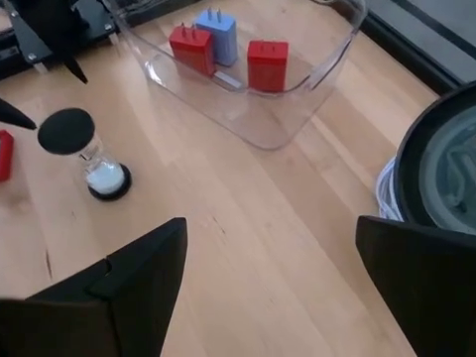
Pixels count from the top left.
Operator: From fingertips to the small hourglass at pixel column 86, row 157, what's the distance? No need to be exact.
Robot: About 236 millimetres.
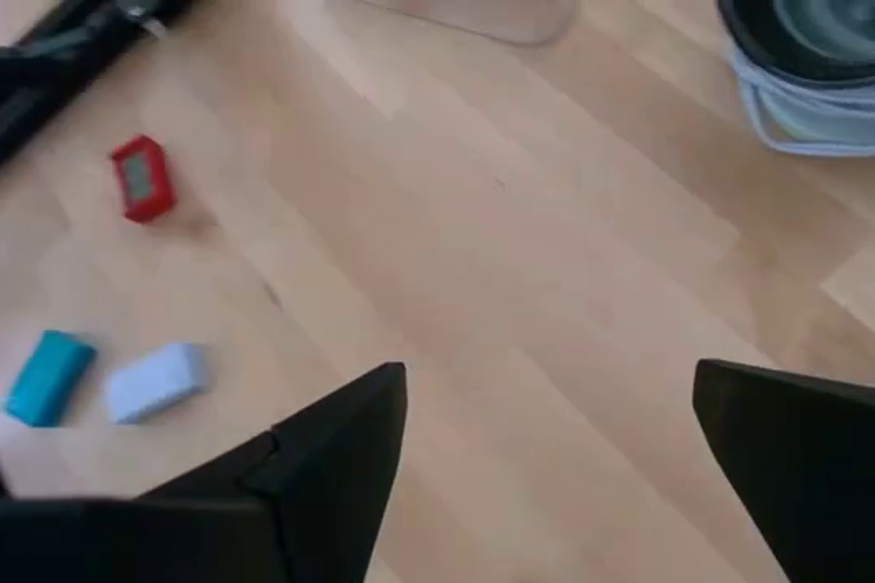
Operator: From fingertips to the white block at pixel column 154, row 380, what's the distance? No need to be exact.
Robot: About 349 millimetres.
